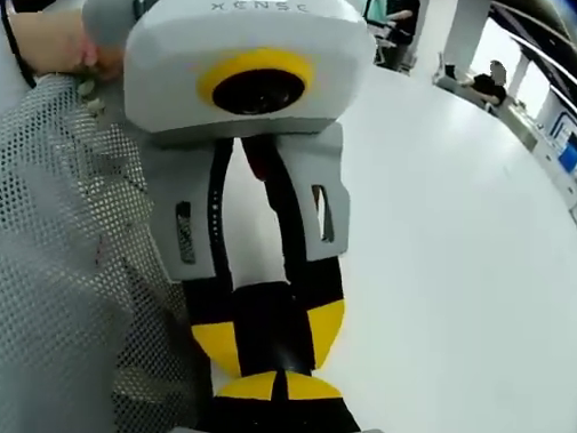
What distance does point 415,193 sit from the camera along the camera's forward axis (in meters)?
0.240

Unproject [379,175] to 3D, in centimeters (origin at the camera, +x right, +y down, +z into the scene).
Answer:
(9.9, -4.7, 24.9)

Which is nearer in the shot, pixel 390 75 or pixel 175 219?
pixel 175 219

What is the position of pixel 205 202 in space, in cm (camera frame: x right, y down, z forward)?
(-3.3, -0.6, 9.1)

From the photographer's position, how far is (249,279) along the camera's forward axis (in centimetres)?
15.9

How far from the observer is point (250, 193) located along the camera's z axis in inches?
8.22

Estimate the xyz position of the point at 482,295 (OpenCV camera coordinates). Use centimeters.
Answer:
(19.3, 6.6, 17.1)

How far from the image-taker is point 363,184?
235mm

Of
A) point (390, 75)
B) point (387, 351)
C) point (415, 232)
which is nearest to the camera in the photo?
point (387, 351)

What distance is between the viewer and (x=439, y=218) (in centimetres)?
22.3

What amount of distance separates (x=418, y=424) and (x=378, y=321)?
0.285 feet

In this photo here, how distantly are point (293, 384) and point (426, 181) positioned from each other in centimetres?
27.1

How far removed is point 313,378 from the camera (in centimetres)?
8.5

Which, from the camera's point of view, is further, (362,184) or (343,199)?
(362,184)

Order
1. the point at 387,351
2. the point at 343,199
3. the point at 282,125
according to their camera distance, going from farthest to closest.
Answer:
the point at 387,351, the point at 343,199, the point at 282,125

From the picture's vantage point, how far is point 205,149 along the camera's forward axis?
0.287ft

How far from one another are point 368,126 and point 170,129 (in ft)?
1.024

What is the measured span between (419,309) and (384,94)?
0.443 meters

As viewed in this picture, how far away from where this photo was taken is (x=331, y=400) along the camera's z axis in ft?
0.216

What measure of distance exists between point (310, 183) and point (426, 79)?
3.749 meters

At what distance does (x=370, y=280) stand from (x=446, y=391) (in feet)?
0.366

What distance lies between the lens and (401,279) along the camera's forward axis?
17.3 cm

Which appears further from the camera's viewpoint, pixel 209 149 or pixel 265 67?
pixel 209 149
